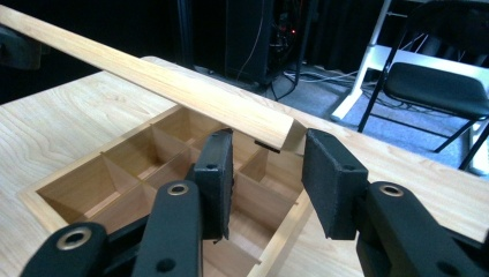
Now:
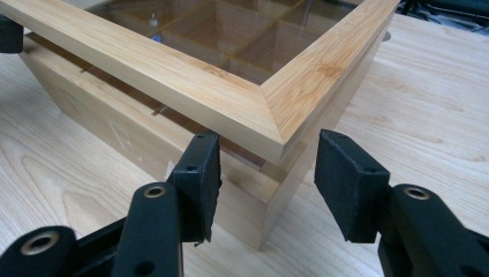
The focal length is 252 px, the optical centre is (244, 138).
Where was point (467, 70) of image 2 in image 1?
hidden
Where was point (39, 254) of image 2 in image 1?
on the gripper
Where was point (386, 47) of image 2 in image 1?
hidden
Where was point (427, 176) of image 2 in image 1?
out of view
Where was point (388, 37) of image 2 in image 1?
hidden
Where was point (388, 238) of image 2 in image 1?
on the gripper
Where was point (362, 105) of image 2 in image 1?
[313, 233]
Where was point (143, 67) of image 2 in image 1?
hidden
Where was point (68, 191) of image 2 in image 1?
out of view
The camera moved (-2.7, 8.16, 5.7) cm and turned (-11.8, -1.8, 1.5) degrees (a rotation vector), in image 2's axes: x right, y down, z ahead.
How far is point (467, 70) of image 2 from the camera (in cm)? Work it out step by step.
Same point in image 1: hidden, so can't triangulate
Depth by eye ≈ 29.8 cm
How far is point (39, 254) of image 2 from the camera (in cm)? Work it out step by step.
Same point in image 1: it moves with the camera, so can't triangulate
Depth by eye ≈ 4.9 cm
